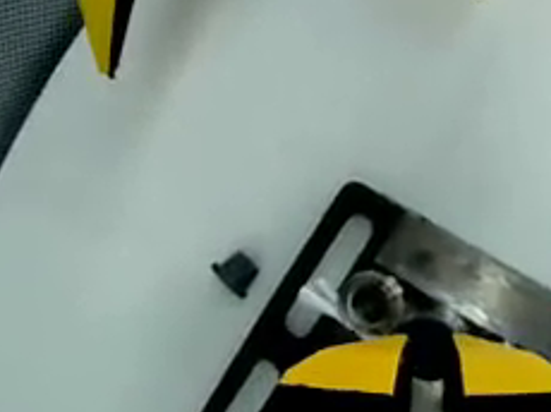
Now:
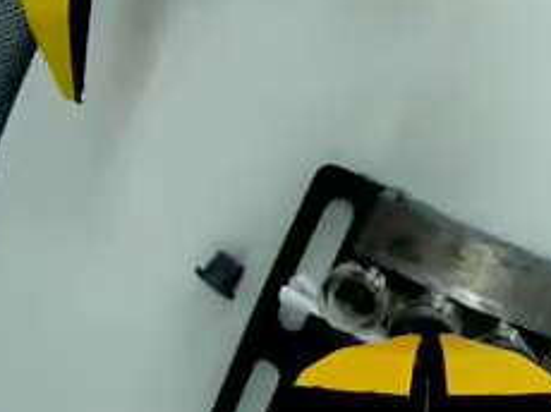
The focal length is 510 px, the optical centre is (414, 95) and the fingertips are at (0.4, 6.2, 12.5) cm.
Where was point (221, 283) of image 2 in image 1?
[235, 281]
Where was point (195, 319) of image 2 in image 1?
[202, 314]
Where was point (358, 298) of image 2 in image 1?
[369, 306]
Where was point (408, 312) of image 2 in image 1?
[423, 320]
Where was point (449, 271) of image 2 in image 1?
[462, 289]
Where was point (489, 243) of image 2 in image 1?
[501, 268]
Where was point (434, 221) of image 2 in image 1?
[452, 243]
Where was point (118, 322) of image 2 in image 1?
[122, 307]
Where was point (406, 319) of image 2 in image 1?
[418, 328]
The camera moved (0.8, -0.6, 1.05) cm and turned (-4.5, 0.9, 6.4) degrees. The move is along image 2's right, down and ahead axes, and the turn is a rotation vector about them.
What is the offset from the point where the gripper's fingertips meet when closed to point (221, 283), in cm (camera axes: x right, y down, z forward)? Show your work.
In image 1: (235, 281)
Lens distortion: too large to triangulate
Depth by eye ≈ 17.6 cm
Right of the camera ≈ -7.4 cm
Down from the camera ≈ 7.2 cm
From the fingertips = (right, down, depth) − fingertips = (-7.4, 7.2, 17.6) − (0.4, 6.2, 12.5) = (-7.8, 1.0, 5.1) cm
Between the fingers? no
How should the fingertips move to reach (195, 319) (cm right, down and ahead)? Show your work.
In image 1: (202, 314)
Lens distortion: significant, but it mostly cancels in the depth
Corrected for the turn = (202, 314) rotated by (4.5, -0.9, -6.4) degrees = (222, 291)
Disparity in y = 291 − 319 = -28 px
Pixels from centre = 291 − 95 = 196 px
Depth = (focal length × move down − pixels from centre × move ahead) / disparity = (510 × (-0.6) − 196 × 1.05) / (-28) = (-306 − 205.8) / (-28) = -511.8 / (-28) = 18.3 cm
Right of the camera ≈ -9.1 cm
Down from the camera ≈ 9.3 cm
From the fingertips = (right, down, depth) − fingertips = (-9.1, 9.3, 18.3) − (0.4, 6.2, 12.5) = (-9.5, 3.1, 5.8) cm
Between the fingers? no
